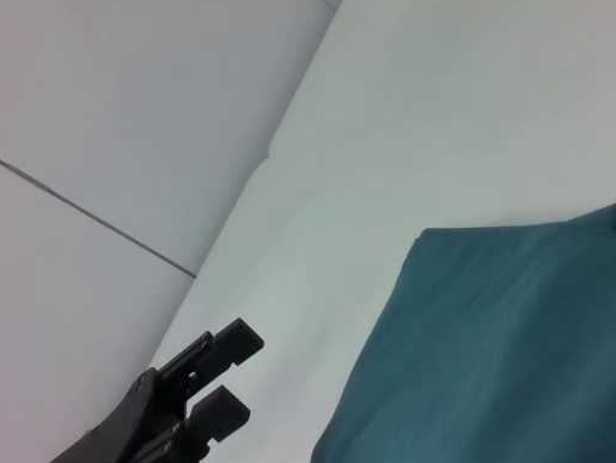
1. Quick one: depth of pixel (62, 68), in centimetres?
Approximately 77.2 centimetres
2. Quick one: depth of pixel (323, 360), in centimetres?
Approximately 51.8 centimetres
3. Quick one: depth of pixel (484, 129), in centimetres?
Approximately 50.4 centimetres
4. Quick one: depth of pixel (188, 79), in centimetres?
Approximately 84.4 centimetres
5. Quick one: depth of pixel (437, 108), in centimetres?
Approximately 57.2 centimetres
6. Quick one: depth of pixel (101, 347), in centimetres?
Approximately 79.1 centimetres
